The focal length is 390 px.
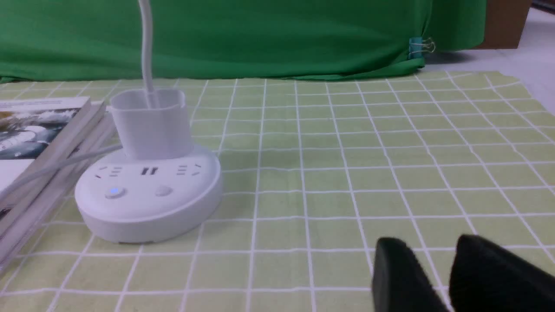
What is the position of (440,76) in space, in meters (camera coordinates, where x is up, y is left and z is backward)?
(0.136, -0.265, -0.642)

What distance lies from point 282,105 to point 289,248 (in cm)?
27.6

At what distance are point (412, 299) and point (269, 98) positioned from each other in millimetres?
515

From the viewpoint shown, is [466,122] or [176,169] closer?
[176,169]

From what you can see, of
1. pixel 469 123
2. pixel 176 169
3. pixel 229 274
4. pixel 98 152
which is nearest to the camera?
pixel 229 274

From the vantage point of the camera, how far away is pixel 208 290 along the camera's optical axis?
0.301 m

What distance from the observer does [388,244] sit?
0.368 feet

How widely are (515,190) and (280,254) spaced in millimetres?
253

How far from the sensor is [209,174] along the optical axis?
378 millimetres

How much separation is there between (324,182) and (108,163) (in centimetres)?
22.1

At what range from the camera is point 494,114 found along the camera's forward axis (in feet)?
1.754

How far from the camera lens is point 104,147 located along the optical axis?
1.496 feet

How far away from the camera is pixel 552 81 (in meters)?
0.626

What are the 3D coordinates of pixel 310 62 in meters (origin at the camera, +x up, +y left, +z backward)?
(0.160, -0.053, -0.642)

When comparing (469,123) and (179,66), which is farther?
(179,66)

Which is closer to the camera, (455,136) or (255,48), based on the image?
(455,136)

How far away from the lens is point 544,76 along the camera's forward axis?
0.646 metres

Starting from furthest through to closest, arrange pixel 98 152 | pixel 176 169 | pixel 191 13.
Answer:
pixel 191 13, pixel 98 152, pixel 176 169

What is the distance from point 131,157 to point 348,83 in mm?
363

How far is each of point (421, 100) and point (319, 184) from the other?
10.08 inches

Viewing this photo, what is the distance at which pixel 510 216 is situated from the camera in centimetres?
36.8

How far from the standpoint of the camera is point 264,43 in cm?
62.4

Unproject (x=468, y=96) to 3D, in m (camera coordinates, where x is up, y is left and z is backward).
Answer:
(0.093, -0.280, -0.578)
